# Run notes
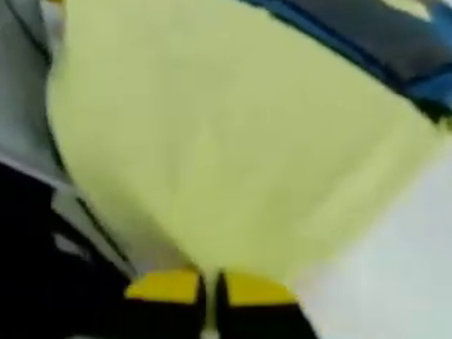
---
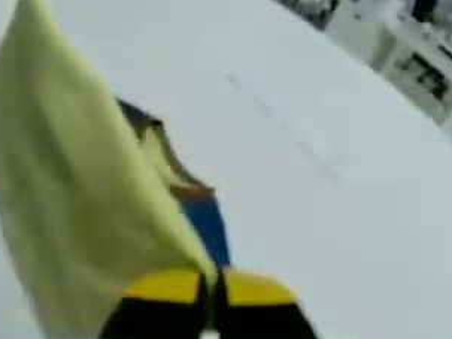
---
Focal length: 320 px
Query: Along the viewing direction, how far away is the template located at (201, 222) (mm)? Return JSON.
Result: {"answer_mm": 327}
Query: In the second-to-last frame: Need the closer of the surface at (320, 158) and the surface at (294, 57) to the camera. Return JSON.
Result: {"answer": "surface at (320, 158)"}
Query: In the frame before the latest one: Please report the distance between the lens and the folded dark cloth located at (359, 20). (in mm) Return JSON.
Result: {"answer_mm": 255}
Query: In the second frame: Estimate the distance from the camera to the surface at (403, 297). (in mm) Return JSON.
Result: {"answer_mm": 349}
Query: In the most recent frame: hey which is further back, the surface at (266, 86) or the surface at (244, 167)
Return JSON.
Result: {"answer": "surface at (266, 86)"}
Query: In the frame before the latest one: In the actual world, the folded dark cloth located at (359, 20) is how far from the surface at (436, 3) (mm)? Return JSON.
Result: {"answer_mm": 143}
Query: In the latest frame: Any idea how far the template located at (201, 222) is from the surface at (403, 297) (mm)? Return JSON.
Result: {"answer_mm": 289}
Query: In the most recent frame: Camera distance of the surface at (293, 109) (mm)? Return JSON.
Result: {"answer_mm": 559}
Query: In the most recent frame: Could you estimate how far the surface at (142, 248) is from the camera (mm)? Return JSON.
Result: {"answer_mm": 140}
